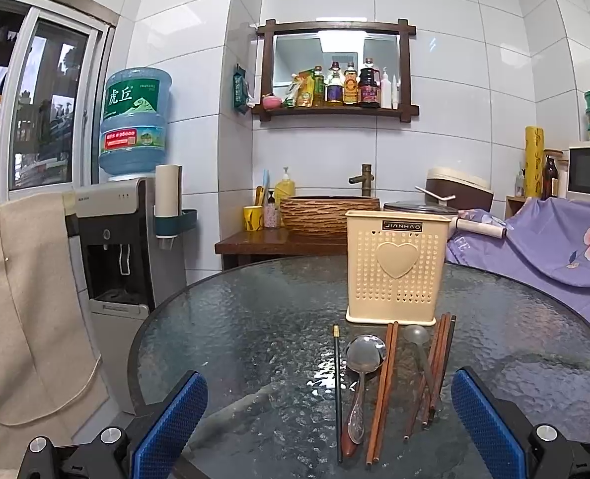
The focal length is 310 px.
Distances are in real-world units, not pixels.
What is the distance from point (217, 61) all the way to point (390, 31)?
0.85m

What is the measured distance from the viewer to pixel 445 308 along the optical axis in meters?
0.46

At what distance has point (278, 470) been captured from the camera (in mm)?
176

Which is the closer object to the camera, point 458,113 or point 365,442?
point 365,442

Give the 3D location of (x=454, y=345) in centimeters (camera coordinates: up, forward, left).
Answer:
(-13.5, 34.2, -20.7)

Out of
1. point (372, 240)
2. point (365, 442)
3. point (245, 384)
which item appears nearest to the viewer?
point (365, 442)

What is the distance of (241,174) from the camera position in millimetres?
1327

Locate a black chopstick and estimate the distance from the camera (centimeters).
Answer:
(337,386), 27.7 centimeters

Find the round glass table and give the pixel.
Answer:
(242,326)

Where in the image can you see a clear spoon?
(416, 333)

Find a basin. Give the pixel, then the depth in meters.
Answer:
(325, 208), 1.019 meters

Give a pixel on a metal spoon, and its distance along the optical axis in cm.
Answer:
(361, 381), 27.3 cm

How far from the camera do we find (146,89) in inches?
34.43

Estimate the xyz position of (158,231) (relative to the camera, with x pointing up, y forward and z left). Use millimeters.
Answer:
(39, 930, 448)

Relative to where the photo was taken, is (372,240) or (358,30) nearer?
(372,240)

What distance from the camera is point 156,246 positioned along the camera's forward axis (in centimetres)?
96.4

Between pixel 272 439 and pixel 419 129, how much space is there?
1.44 m

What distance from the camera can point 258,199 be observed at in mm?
1427

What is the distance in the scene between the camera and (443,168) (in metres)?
1.16

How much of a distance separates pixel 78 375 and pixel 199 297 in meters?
0.82

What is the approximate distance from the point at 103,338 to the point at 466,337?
1.20 m

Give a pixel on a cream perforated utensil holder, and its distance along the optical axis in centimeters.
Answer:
(395, 267), 39.3 centimeters

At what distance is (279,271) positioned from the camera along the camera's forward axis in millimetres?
701
